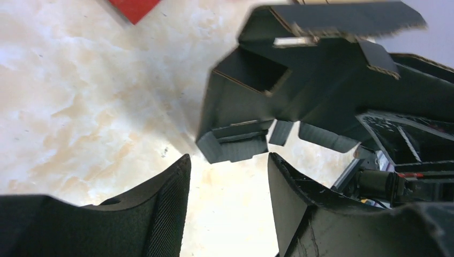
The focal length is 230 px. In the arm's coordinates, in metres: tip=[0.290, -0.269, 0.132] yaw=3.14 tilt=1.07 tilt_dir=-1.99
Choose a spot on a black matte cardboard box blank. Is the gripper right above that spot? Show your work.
Black matte cardboard box blank: pixel (304, 73)
Spot straight below the gripper: (163, 152)
Error right in the image ≈ 0.056 m
Error up in the image ≈ 0.061 m
Image right, in the arm's axes = (cos(yaw), sin(yaw)) = (cos(3.14), sin(3.14)) = (-1.000, 0.002)
Image up, in the arm's axes = (-sin(yaw), cos(yaw)) = (-0.002, -1.000)
Move = error right × image right + error up × image up = 0.056 × (-1.000, 0.002) + 0.061 × (-0.002, -1.000) = (-0.056, -0.061) m
New position = tip + move = (0.290, -0.269) + (-0.056, -0.061) = (0.234, -0.330) m
Distance to move = √((-0.056)² + (-0.061)²) = 0.083 m
Lined up (within 0.02 m)? 0.083 ≥ 0.02, so no
